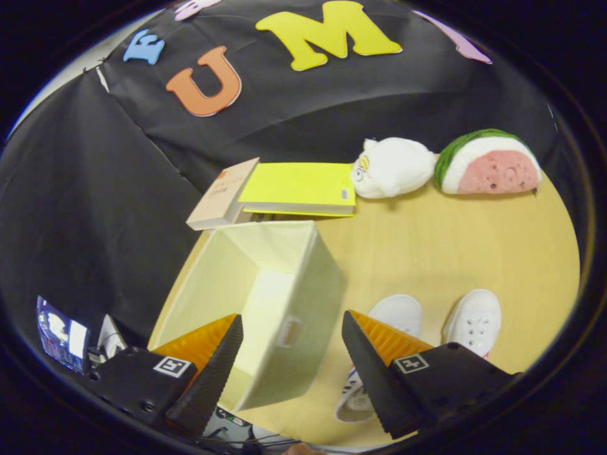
depth from camera for the yellow book located at x=299, y=186
A: 23.6 cm B: 12.1 cm C: 89.3 cm D: 45.9 cm
=> D
i need the depth for the storage box located at x=261, y=297
A: 20.8 cm B: 37.6 cm
=> B
Could you figure out which of the surface at x=341, y=83 and the white plush toy located at x=390, y=167 is farther away?
A: the white plush toy located at x=390, y=167 B: the surface at x=341, y=83
=> B
Please verify whether the lens is less than 70 cm from the tan book located at x=223, y=193.
A: Yes B: No
=> A
Of the surface at x=255, y=250 and the surface at x=193, y=113, which is a longer way from the camera?
A: the surface at x=255, y=250 B: the surface at x=193, y=113
=> B
What's the depth to the tabletop located at x=451, y=240?
A: 20.7 cm B: 30.6 cm
=> B
What is the distance between the camera and the surface at x=326, y=278?
A: 26.2 cm B: 16.5 cm
=> A
